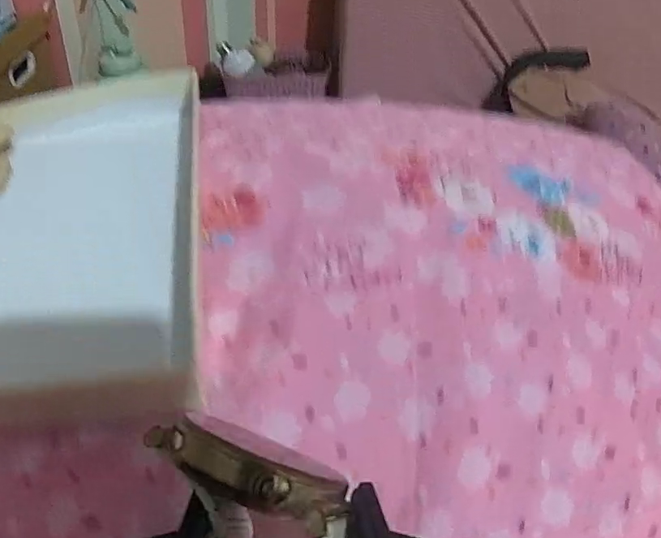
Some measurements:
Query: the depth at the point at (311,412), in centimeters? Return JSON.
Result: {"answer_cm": 18.2}
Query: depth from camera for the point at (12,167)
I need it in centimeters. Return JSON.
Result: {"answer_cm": 28.5}
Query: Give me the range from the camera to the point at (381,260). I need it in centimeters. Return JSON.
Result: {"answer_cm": 23.5}
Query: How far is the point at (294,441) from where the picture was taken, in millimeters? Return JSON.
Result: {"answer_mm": 173}
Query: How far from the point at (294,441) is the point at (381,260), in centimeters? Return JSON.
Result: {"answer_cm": 9.8}
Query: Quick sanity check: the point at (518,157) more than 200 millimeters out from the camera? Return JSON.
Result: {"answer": true}
